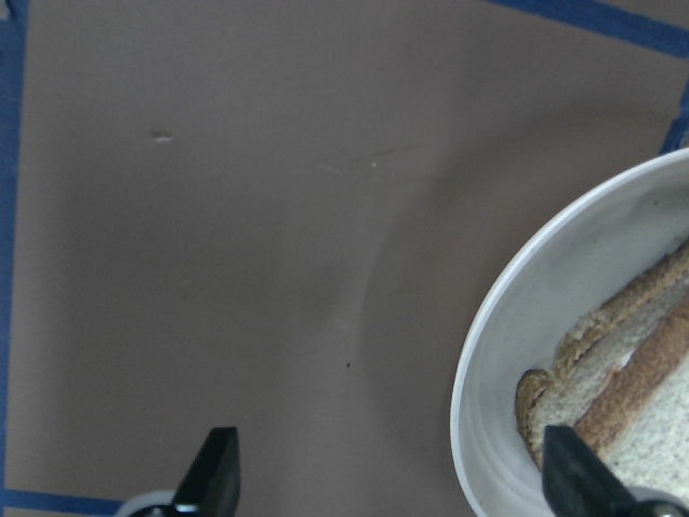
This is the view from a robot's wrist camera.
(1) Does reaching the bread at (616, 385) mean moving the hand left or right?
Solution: right
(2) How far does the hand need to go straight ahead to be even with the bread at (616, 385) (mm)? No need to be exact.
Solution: 24
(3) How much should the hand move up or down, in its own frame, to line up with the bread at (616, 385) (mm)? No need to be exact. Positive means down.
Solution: -9
